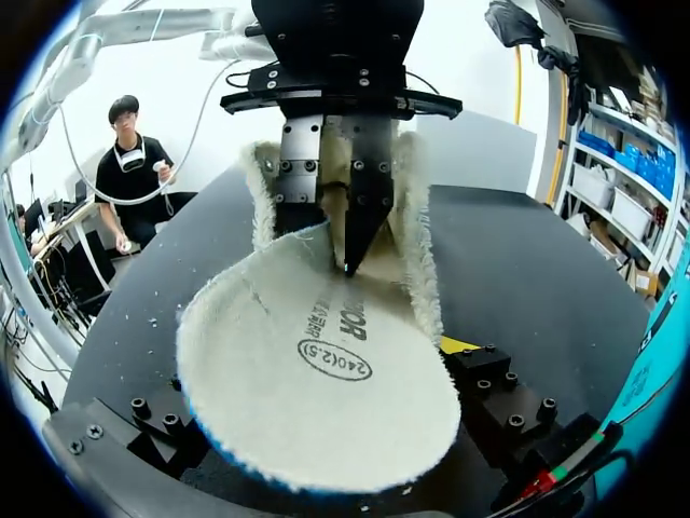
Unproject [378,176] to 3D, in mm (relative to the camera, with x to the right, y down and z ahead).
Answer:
(16, -39, 104)

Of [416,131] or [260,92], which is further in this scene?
[416,131]

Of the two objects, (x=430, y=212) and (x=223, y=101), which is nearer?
(x=223, y=101)

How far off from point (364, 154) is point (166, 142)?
74.90 inches

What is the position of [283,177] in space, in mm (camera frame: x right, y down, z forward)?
(-32, -40, 109)

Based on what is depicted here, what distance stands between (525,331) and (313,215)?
158 mm

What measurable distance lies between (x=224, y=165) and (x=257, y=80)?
162.1cm

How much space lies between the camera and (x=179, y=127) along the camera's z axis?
3.671 feet

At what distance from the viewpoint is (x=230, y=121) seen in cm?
118.9

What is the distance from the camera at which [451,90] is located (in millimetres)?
1164

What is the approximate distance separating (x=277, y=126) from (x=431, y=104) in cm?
148.6

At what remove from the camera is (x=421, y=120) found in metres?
0.297

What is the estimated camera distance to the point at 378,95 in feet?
0.309

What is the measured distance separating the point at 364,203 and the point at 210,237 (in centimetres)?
19.7

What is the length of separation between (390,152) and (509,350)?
0.136 metres

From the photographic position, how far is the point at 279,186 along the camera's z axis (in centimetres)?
10.9

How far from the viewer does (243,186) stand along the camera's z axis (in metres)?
0.371

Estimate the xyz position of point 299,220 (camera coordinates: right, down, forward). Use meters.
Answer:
(-0.024, -0.018, 0.112)

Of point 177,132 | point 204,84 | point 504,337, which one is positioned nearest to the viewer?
point 504,337

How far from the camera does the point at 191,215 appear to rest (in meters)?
0.281

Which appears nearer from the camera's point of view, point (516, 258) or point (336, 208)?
point (336, 208)

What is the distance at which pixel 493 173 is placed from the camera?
0.345m

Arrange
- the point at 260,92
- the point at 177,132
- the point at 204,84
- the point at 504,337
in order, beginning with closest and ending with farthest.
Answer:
1. the point at 260,92
2. the point at 504,337
3. the point at 204,84
4. the point at 177,132
